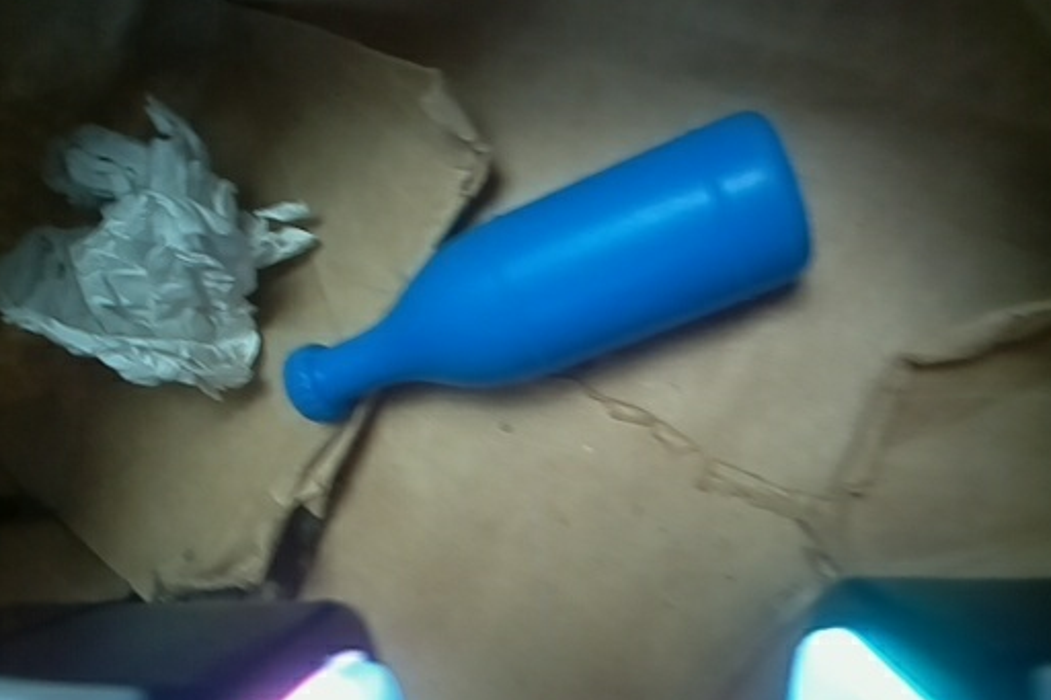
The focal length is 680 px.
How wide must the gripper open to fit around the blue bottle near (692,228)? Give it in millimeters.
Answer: I'd put it at 31 mm.
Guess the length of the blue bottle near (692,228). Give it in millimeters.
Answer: Roughly 109 mm.
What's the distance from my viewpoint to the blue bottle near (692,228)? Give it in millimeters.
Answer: Estimated at 120 mm.
